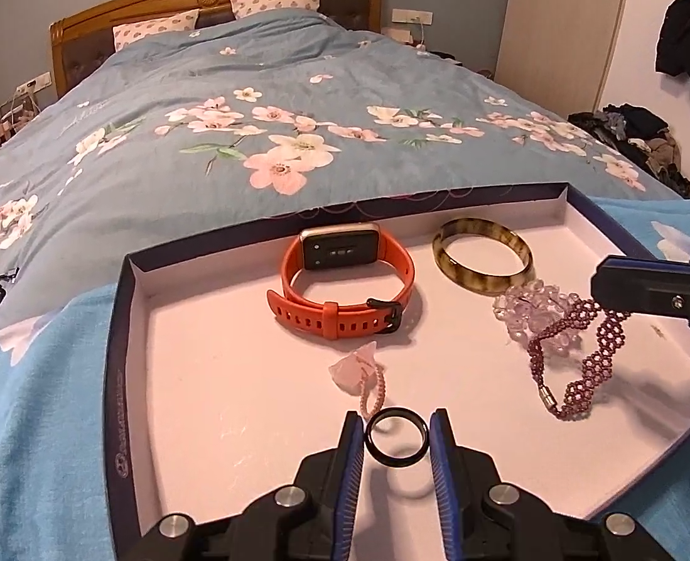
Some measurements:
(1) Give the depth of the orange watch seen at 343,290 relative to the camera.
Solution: The camera is 20.1 centimeters from the orange watch seen at 343,290.
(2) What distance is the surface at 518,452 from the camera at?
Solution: The surface at 518,452 sits about 13.2 centimeters away.
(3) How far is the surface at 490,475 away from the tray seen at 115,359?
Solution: The distance is about 14.4 centimeters.
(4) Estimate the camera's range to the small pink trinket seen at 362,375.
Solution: It's roughly 15.6 centimeters from the lens.
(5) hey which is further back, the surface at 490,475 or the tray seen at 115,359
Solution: That's the tray seen at 115,359.
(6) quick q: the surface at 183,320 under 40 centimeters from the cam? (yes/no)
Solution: yes
